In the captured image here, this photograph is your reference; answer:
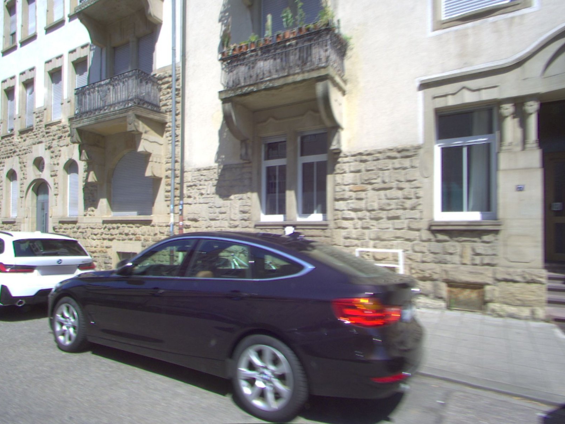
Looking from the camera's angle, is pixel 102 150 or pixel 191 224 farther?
pixel 102 150

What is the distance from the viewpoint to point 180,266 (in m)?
3.42

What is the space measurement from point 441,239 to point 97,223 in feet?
33.8

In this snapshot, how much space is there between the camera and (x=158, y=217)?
10021 mm

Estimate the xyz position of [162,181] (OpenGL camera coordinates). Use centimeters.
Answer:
(-352, 87, -1003)

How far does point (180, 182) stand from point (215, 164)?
1273 mm

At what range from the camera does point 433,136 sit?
6.71 metres

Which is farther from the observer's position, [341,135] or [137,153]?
[137,153]

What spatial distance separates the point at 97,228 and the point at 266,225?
6.58 m

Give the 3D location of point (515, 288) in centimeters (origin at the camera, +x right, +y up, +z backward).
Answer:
(388, -122, -598)

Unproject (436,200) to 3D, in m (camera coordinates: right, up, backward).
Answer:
(2.91, 0.21, -6.75)

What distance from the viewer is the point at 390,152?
7068 mm

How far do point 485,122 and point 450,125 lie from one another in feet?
1.95

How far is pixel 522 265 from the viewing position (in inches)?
235

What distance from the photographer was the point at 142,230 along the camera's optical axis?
1028 cm

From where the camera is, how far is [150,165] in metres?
9.72

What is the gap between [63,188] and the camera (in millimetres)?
12519

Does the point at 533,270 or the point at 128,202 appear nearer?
the point at 533,270

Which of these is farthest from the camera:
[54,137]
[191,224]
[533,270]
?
[54,137]

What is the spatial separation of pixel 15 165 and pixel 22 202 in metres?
1.65

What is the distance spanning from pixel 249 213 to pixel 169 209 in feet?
8.96

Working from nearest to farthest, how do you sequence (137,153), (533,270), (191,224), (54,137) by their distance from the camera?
1. (533,270)
2. (191,224)
3. (137,153)
4. (54,137)

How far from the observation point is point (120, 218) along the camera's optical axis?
1068cm
